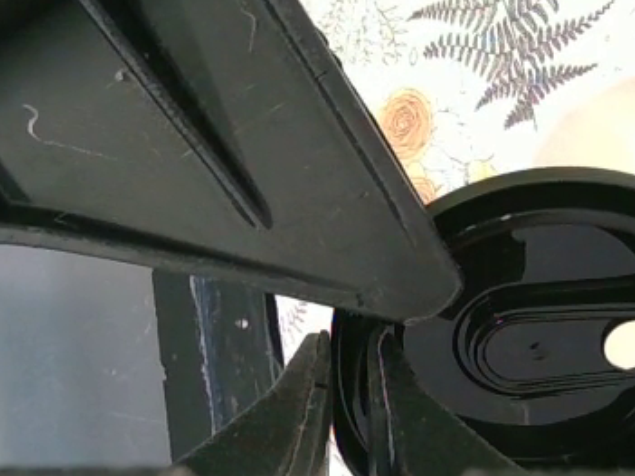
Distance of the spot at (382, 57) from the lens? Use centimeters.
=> 38 cm or so.
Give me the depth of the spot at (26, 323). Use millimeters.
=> Roughly 692 mm from the viewpoint.
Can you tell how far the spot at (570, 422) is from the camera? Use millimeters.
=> The depth is 161 mm.
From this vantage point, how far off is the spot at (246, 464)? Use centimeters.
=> Around 8 cm.
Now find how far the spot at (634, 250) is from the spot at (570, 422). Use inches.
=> About 2 in, straight-line.
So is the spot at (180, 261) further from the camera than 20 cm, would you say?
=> no
